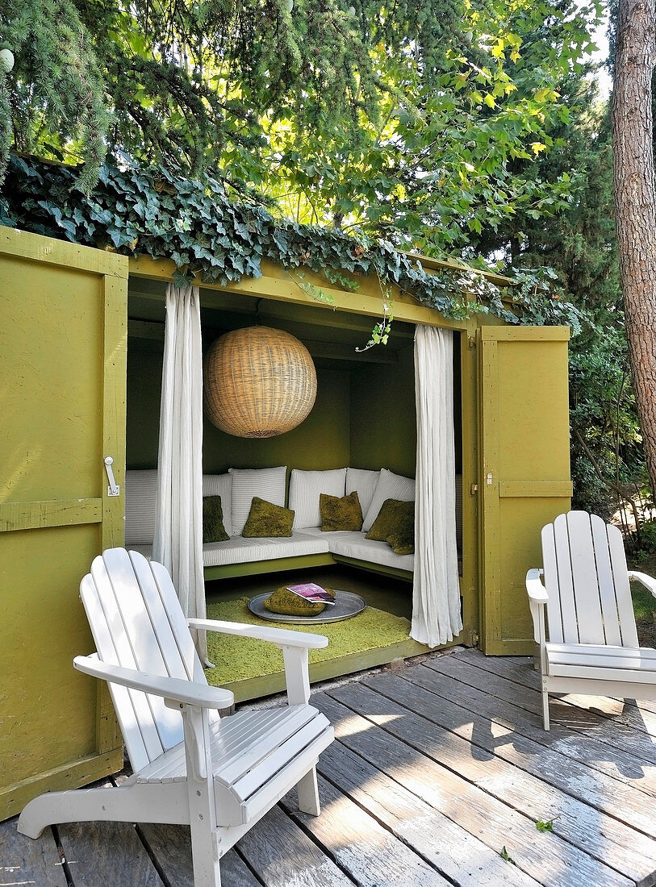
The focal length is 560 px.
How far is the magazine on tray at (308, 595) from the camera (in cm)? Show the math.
Opposite edges: (286, 587), (334, 604)
Physical size ≈ 36.6 cm
Apparent size = √((334 − 286)² + (604 − 587)²) = 51 px
Distance from the camera = focal length × physical size ÷ apparent size = 560 × 36.6 ÷ 51 = 401.9 cm
